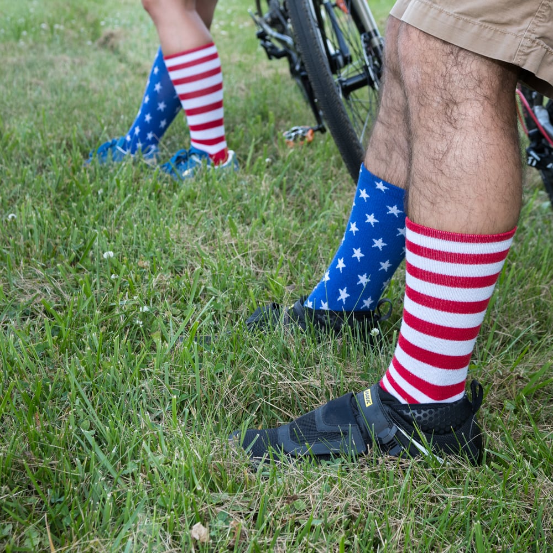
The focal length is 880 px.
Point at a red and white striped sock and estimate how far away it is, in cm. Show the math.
Pixel: (442, 311)
Edges: (416, 402), (464, 235)
Size in pixels = √((464 − 416)² + (402 − 235)²) = 174 px
True size ≈ 19.8 cm
Distance = focal length × true size ÷ size in pixels = 880 × 19.8 ÷ 174 = 100.1 cm
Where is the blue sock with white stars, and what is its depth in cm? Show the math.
Pixel: (364, 249)
Edges: (341, 310), (391, 184)
Size in pixels = √((391 − 341)² + (310 − 184)²) = 136 px
True size ≈ 18.8 cm
Distance = focal length × true size ÷ size in pixels = 880 × 18.8 ÷ 136 = 121.6 cm
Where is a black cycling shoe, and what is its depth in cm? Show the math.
Pixel: (372, 428)
Edges: (230, 438), (476, 423)
Size in pixels = √((476 − 230)² + (438 − 423)²) = 246 px
True size ≈ 29.6 cm
Distance = focal length × true size ÷ size in pixels = 880 × 29.6 ÷ 246 = 105.9 cm
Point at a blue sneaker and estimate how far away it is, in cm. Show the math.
Pixel: (195, 163)
Edges: (160, 167), (238, 160)
Size in pixels = √((238 − 160)² + (167 − 160)²) = 78 px
True size ≈ 15.9 cm
Distance = focal length × true size ÷ size in pixels = 880 × 15.9 ÷ 78 = 179.4 cm
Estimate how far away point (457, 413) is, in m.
1.05
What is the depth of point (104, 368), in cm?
114.3
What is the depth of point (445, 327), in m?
1.00
